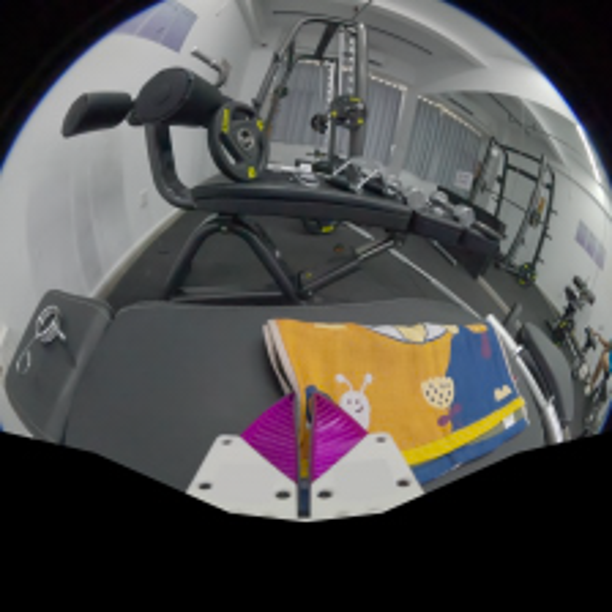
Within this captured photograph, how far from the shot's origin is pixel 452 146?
3455mm

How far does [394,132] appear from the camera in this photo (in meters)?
3.461

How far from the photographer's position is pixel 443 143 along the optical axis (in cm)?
345.0
